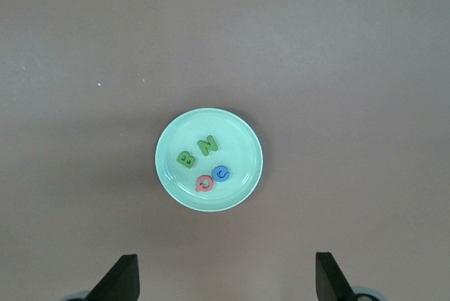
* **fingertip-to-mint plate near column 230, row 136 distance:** 411 mm
